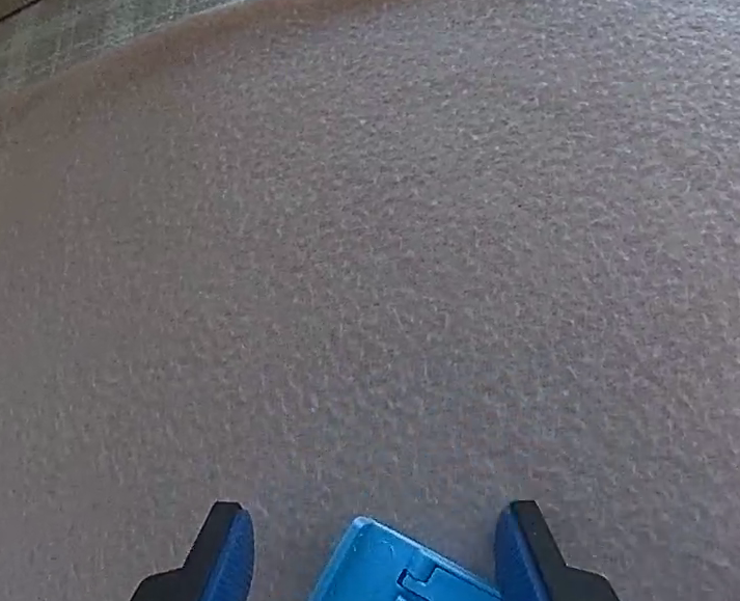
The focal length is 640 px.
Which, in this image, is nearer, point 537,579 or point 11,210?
point 537,579

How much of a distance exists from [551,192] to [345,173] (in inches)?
1.91

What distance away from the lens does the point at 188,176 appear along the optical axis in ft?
0.534

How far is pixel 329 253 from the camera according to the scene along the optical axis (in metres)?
0.146

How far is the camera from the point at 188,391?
0.145m

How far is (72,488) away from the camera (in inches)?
5.73

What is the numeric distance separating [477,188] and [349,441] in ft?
0.207

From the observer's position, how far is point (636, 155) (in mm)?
136

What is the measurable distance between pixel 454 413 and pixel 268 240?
60mm

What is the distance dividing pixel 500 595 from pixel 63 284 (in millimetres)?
137

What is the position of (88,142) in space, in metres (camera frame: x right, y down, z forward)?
(-0.085, -0.049, 0.177)

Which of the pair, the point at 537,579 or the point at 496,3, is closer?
the point at 537,579

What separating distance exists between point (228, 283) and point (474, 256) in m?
0.058

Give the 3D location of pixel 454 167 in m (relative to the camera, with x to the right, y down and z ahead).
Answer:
(0.019, -0.031, 0.145)

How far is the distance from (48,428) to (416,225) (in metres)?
0.108

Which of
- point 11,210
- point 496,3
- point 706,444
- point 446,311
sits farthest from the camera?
point 11,210

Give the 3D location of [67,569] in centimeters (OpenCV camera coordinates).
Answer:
(-7.7, 6.7, 14.0)

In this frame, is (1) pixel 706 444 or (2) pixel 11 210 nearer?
(1) pixel 706 444

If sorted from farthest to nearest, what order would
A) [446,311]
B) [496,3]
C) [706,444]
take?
[496,3], [446,311], [706,444]

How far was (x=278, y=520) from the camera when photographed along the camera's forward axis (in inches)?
5.16

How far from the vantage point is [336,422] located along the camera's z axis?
0.441 feet

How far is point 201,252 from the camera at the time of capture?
155 mm

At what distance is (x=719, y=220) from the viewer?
5.00 inches
